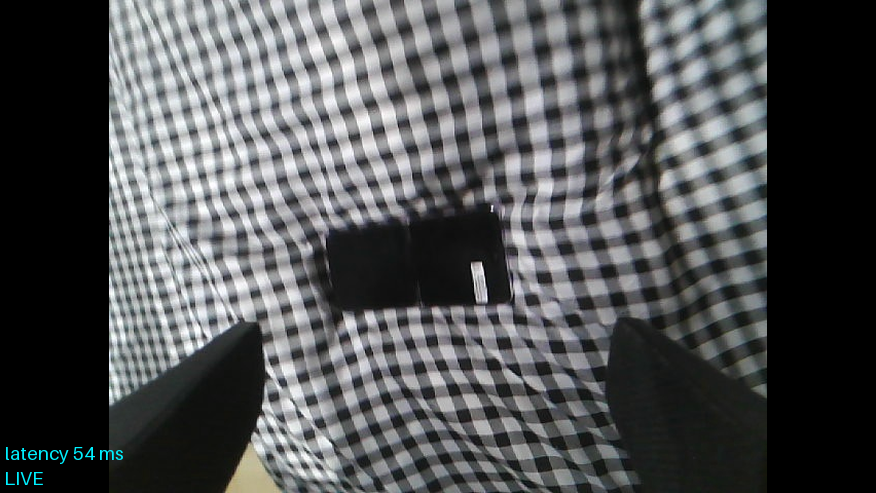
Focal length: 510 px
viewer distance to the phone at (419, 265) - 41.6 centimetres
